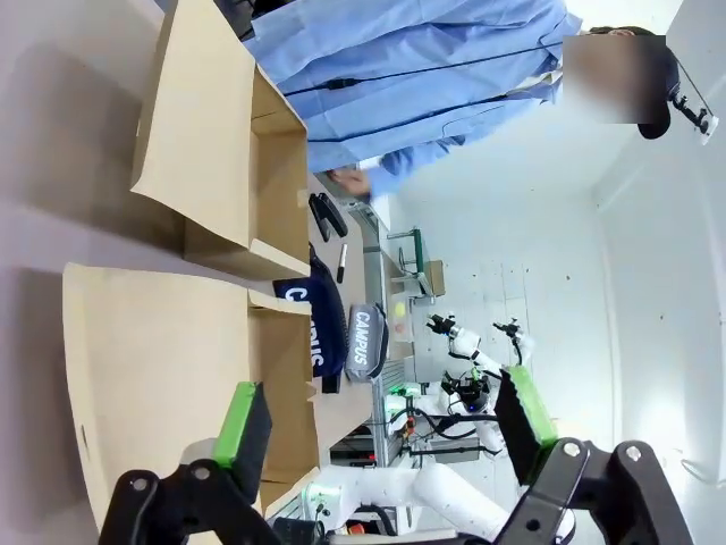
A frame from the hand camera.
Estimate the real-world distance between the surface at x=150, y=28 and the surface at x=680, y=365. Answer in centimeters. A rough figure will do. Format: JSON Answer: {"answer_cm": 316}
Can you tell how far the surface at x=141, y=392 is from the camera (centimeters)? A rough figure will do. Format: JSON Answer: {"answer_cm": 26}
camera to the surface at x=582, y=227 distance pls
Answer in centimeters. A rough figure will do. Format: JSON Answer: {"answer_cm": 340}
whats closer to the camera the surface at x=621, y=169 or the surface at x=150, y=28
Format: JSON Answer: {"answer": "surface at x=150, y=28"}
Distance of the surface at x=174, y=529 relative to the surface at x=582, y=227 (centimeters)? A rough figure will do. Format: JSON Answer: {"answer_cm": 395}
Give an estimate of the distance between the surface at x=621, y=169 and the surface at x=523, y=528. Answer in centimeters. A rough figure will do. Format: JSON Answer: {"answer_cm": 375}
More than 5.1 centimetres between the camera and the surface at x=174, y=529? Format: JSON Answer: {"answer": true}
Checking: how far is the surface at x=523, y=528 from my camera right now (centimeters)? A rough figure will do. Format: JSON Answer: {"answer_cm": 7}
